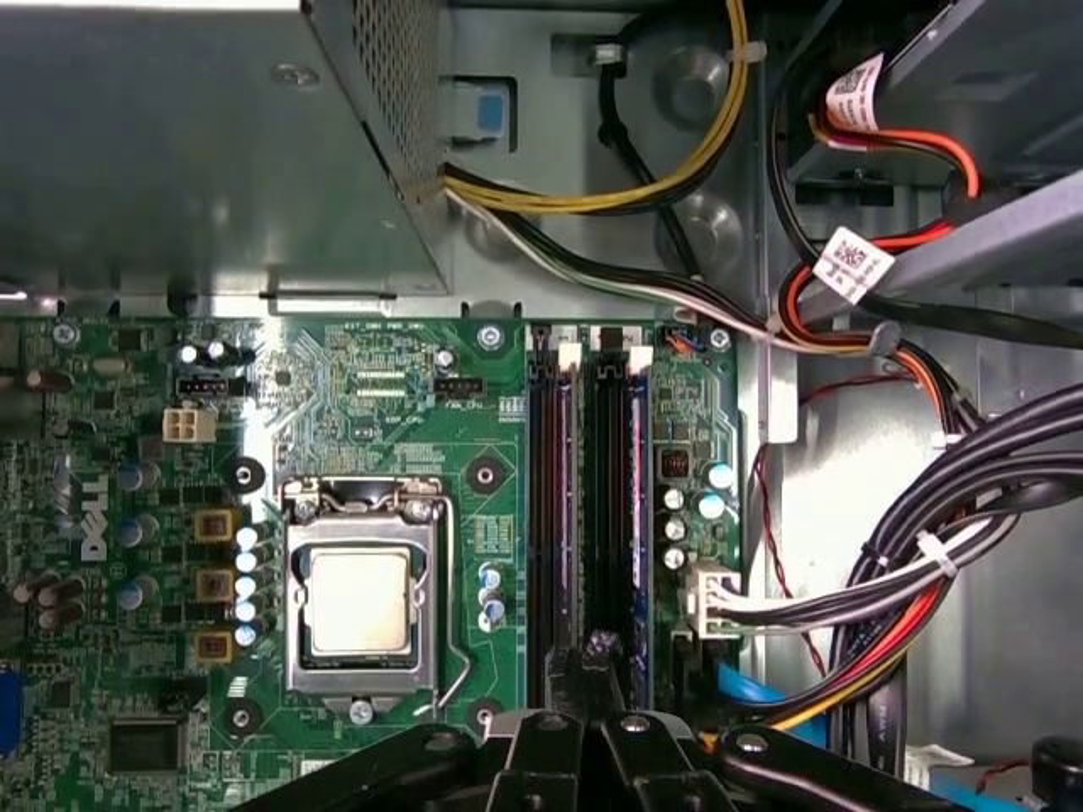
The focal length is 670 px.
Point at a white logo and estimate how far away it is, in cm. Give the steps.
Pixel: (95, 491)
Edge pixels: (93, 482), (93, 560)
Apparent size = 560 - 482 = 78 px
True size ≈ 2.4 cm
Distance from the camera = focal length × true size / apparent size = 670 × 2.4 / 78 = 20.6 cm
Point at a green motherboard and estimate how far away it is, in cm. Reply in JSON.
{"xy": [268, 511], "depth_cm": 20.8}
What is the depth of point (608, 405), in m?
0.204
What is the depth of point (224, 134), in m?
0.101
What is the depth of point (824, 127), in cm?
17.2
